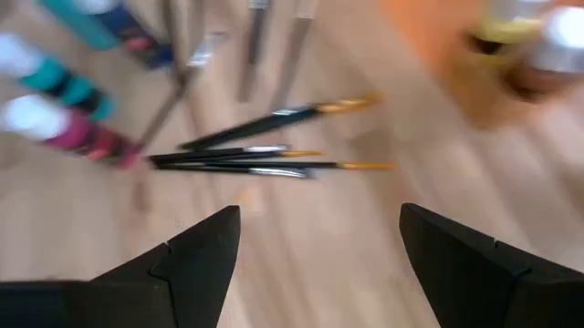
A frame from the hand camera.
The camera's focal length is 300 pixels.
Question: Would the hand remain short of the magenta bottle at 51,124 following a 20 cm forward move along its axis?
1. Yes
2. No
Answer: 2.

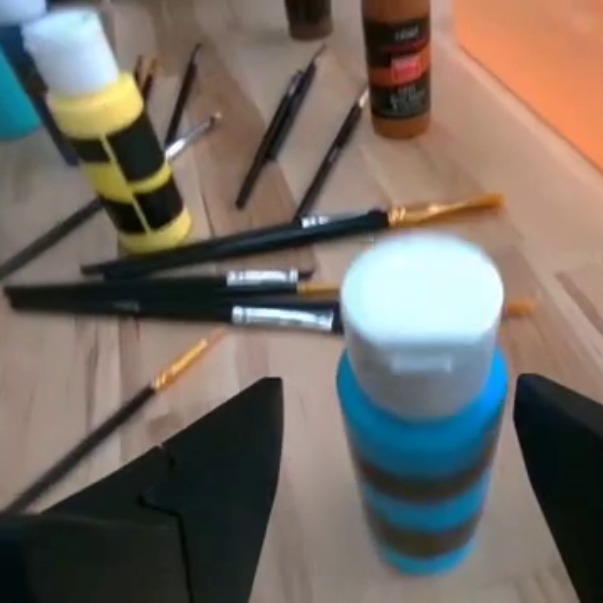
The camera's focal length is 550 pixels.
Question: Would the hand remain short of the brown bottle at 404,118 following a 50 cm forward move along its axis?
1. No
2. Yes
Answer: 1.

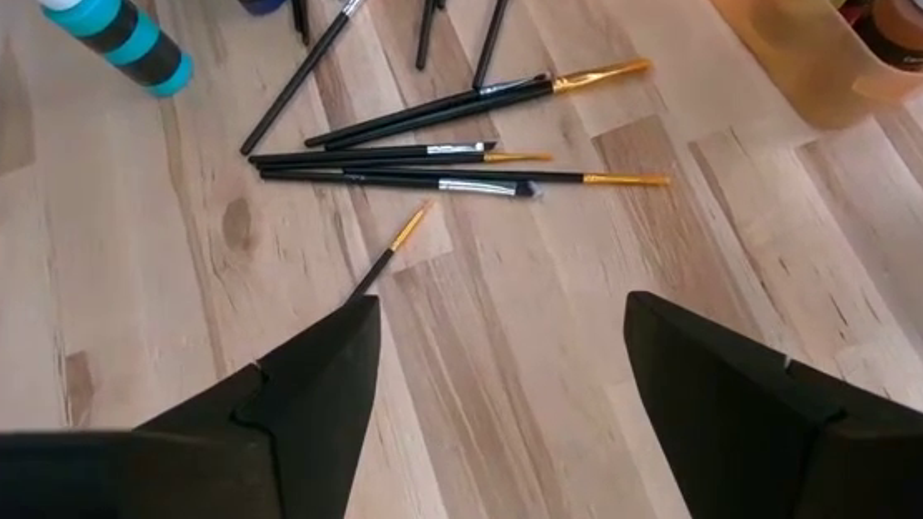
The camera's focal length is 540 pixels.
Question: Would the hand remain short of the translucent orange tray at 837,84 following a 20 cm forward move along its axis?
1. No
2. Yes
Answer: 1.

